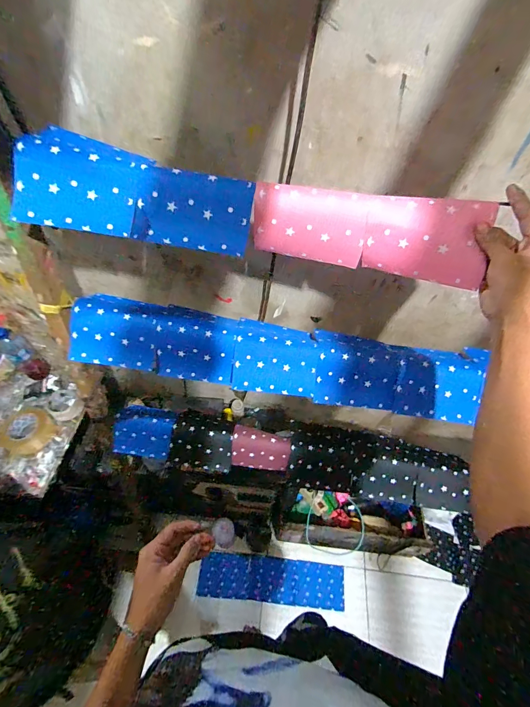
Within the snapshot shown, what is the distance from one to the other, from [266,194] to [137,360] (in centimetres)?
37.6

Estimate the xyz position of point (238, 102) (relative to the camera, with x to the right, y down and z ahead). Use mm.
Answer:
(-38, -370, 491)

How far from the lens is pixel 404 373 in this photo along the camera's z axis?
60.3 centimetres

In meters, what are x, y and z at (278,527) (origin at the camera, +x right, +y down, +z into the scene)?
(0.058, 0.740, 1.417)

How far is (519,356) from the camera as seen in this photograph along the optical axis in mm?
383

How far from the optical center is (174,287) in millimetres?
819

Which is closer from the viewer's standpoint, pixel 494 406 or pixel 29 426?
pixel 494 406

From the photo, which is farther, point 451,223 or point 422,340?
point 422,340

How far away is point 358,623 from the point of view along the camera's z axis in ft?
4.220

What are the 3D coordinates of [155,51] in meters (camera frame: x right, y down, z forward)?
(-0.150, -0.412, 0.455)

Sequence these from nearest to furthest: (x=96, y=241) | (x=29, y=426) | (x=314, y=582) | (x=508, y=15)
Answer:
(x=508, y=15)
(x=96, y=241)
(x=29, y=426)
(x=314, y=582)

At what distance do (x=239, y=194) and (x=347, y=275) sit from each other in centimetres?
36.8

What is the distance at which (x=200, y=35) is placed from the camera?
1.430 ft

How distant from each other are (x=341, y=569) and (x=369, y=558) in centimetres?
12.7

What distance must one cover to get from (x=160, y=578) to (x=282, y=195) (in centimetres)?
51.1

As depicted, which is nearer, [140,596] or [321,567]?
[140,596]

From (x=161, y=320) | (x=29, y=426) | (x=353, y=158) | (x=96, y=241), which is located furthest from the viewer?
(x=29, y=426)

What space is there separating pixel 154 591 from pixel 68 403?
0.802 m

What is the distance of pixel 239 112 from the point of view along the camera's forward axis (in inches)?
19.67

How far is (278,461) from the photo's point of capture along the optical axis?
0.797m

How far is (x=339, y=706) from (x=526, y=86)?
70.8 centimetres

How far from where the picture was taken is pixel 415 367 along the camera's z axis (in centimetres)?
60.2

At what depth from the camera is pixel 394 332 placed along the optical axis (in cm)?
84.2
